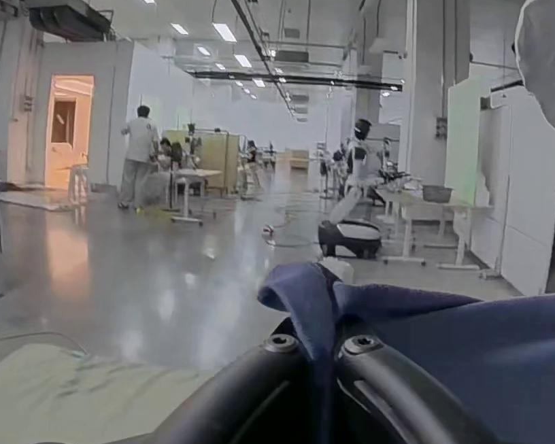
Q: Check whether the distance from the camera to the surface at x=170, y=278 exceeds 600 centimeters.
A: No
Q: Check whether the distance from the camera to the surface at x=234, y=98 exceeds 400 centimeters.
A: Yes
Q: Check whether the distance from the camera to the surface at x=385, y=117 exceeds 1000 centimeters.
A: No
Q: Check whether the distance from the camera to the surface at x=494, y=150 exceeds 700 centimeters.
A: No
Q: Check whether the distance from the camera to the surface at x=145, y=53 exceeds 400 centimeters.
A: Yes
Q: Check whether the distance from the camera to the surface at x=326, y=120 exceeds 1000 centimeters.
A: No
